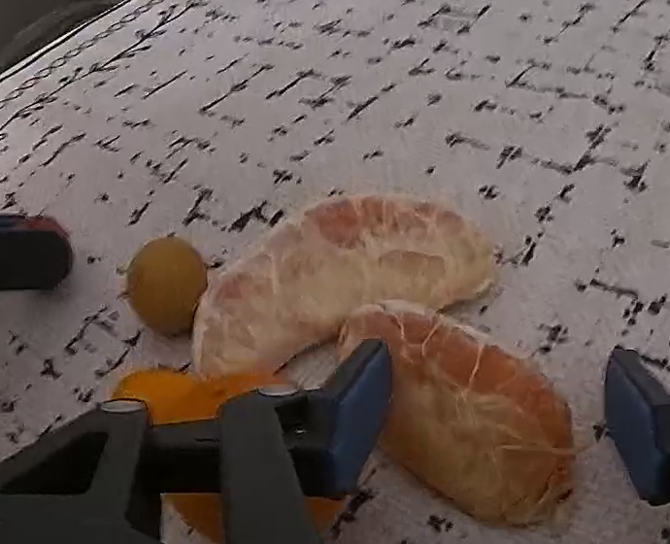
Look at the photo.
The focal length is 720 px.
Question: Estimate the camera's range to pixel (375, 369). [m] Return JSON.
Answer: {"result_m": 0.129}

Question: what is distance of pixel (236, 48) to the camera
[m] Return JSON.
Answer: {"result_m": 0.349}

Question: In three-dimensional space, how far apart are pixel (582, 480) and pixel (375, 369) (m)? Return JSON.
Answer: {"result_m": 0.063}

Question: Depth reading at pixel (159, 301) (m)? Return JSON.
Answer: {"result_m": 0.206}

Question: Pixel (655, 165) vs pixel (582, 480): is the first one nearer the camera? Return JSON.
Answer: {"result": false}

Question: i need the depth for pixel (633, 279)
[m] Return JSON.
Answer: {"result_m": 0.191}

